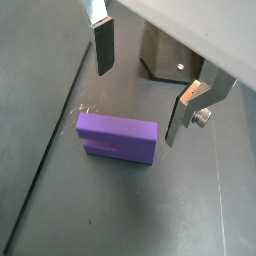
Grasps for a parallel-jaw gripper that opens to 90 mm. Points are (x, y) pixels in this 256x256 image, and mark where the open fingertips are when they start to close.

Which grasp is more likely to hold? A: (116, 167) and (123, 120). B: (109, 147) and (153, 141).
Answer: A

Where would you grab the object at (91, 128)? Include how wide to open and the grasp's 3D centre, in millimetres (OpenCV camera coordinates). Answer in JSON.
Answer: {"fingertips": [[109, 173], [134, 117]], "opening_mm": 72, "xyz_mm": [-3, 15, 216]}

